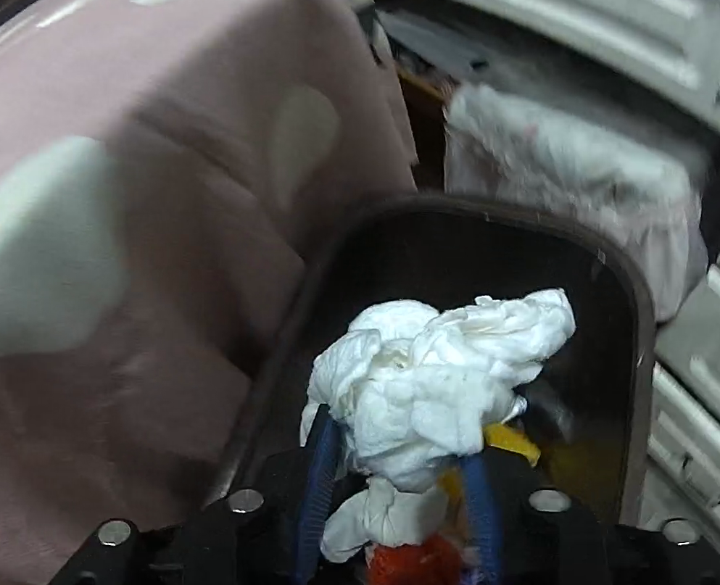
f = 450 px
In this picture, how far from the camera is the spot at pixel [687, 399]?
18.0 in.
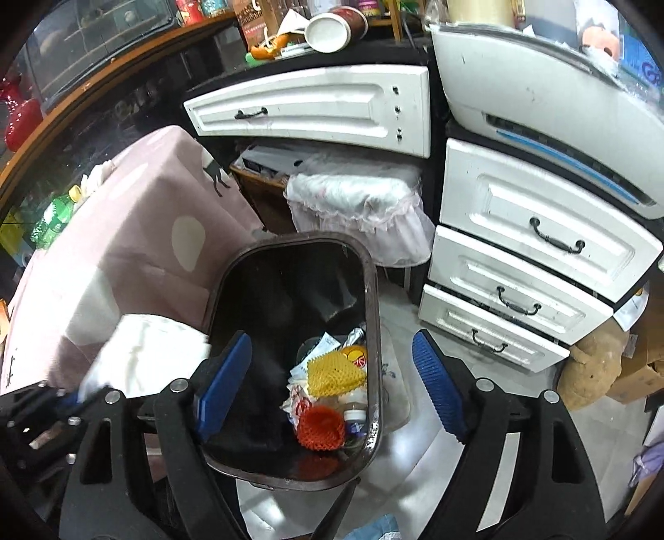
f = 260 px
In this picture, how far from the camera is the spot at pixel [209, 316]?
11.6 in.
